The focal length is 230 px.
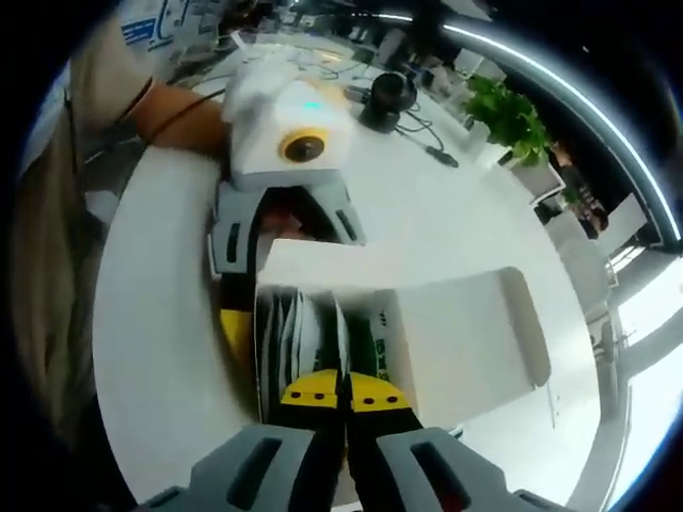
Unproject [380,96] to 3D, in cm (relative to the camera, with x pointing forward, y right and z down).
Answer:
(35.1, 5.4, -32.7)

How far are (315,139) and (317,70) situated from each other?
0.79m

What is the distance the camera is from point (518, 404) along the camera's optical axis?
20.7cm

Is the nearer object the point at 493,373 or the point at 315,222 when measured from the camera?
the point at 493,373

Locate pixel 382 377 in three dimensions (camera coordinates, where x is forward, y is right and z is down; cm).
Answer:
(11.8, 1.7, 6.6)

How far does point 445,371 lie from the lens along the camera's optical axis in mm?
102

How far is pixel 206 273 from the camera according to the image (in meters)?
0.16

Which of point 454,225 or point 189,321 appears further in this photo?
point 454,225

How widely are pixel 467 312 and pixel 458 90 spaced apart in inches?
126.44

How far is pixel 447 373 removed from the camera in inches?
3.98

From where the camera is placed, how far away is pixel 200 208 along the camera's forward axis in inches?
7.15

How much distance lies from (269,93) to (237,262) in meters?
0.10

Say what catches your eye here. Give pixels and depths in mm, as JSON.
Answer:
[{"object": "open box", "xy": [320, 260], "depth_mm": 108}, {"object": "plant", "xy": [506, 118], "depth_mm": 435}]

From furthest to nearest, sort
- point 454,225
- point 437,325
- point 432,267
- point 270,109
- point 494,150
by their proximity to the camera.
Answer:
1. point 494,150
2. point 454,225
3. point 432,267
4. point 437,325
5. point 270,109

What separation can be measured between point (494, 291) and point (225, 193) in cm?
18.3

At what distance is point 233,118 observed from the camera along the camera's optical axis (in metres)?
0.10

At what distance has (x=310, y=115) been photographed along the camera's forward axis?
0.10 metres

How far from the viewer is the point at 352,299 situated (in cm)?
12.4
